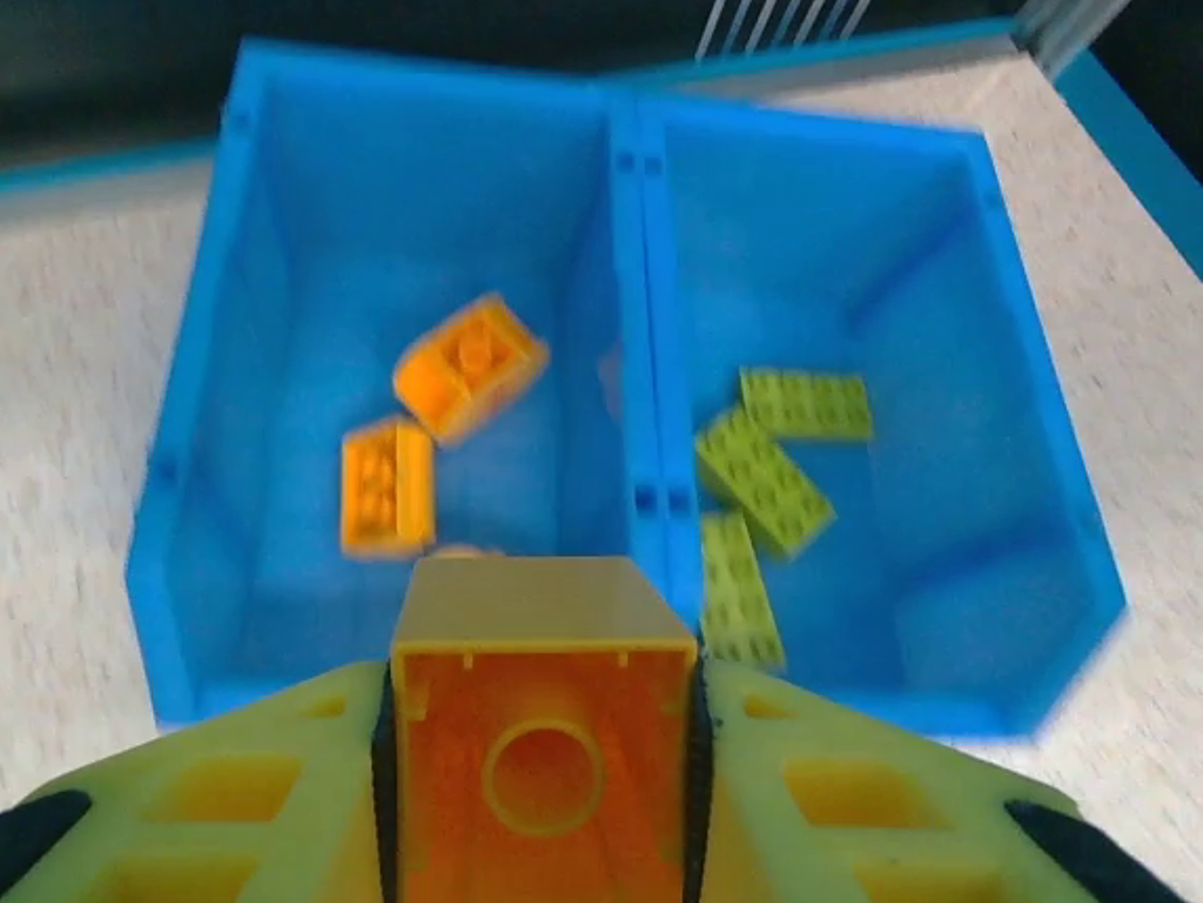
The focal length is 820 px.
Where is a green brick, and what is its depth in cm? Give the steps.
Position in the image: (744, 467)
Edge pixels: (709, 429), (809, 541)
Span in pixels = sqrt((809 - 709)^2 + (541 - 429)^2) = 150 px
Real span: about 6.3 cm
Distance = focal length * real span / span in pixels = 820 * 6.3 / 150 = 34.4 cm
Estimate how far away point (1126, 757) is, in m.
0.352
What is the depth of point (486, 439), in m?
0.369
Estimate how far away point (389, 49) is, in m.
0.432
